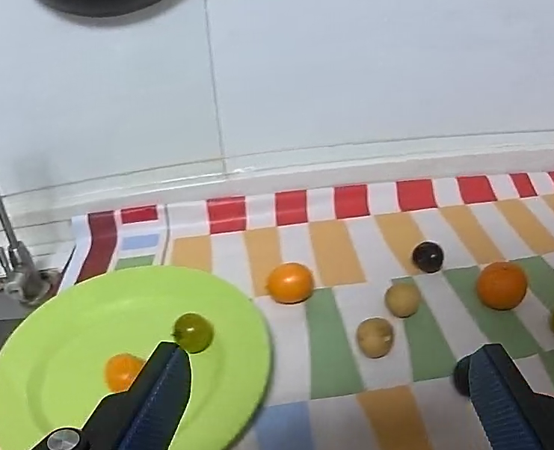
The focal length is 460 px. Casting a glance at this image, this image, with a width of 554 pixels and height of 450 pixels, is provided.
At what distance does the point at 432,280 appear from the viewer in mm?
378

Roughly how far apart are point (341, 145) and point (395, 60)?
0.111 m

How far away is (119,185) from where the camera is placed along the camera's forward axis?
490 millimetres

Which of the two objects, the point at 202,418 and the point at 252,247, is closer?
the point at 202,418

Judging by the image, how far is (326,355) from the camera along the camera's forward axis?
320 millimetres

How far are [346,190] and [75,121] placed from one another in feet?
0.997

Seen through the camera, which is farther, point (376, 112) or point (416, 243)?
point (376, 112)

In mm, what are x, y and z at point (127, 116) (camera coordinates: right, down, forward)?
(-158, -112, 454)

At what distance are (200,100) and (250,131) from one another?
0.206ft

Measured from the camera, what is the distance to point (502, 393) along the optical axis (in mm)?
87

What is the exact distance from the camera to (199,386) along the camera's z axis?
0.299 meters

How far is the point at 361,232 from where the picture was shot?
0.454 metres

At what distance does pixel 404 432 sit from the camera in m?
0.254

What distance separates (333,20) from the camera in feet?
1.390

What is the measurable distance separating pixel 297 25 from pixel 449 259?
271 mm

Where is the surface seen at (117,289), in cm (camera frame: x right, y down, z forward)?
(-14.1, 5.6, 38.3)

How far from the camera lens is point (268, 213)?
490mm

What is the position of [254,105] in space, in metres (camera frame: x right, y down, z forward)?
(-0.024, -0.123, 0.462)

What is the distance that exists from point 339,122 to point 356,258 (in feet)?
0.505

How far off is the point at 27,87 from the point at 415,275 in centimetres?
43.3

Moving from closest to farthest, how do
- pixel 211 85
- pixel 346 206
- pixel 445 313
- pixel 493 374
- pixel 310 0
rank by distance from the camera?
pixel 493 374
pixel 445 313
pixel 310 0
pixel 211 85
pixel 346 206

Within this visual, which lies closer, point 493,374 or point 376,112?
point 493,374

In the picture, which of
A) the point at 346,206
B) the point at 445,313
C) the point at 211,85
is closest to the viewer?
the point at 445,313
